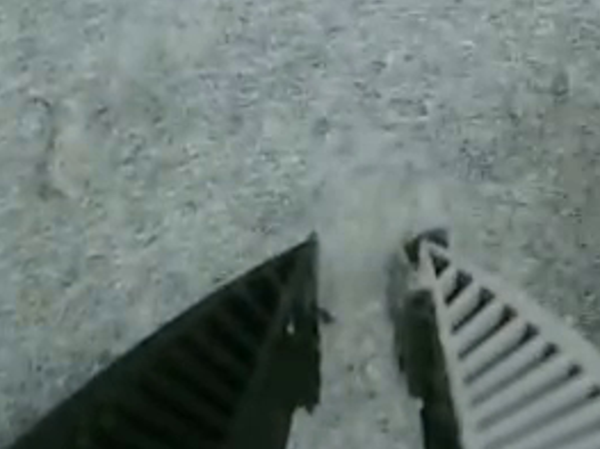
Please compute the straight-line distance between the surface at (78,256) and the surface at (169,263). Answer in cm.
2.5 centimeters.
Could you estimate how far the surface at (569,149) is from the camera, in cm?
26.8 centimeters.
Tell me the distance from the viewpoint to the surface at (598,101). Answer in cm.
27.8 centimeters.
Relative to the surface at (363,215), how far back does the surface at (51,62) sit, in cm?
6.4 centimeters.
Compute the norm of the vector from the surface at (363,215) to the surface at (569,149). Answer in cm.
5.8 centimeters.
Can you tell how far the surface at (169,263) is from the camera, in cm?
26.4 centimeters.
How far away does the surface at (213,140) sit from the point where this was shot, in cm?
29.2 centimeters.
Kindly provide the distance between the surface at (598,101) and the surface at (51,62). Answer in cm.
17.0 centimeters.
